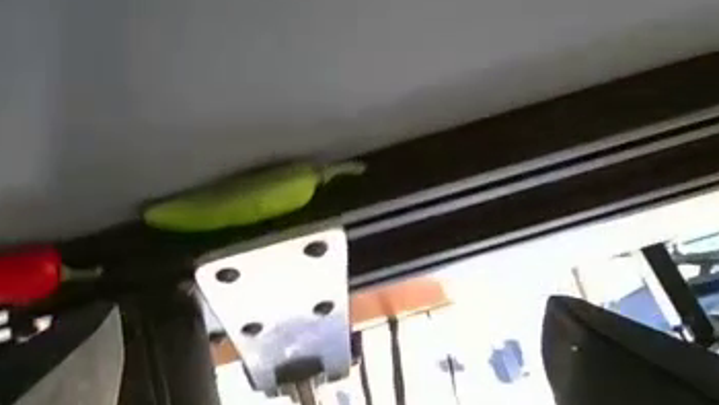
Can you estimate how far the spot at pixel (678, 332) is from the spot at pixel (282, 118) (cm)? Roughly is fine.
It's about 176 centimeters.
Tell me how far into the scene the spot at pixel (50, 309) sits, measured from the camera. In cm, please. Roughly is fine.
Around 21 centimeters.
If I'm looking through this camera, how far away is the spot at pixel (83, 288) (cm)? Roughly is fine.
21 centimeters, roughly.
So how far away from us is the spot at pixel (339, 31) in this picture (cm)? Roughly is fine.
About 17 centimeters.
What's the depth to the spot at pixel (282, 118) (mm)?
Roughly 193 millimeters.
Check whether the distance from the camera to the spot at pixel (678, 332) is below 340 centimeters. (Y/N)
Y
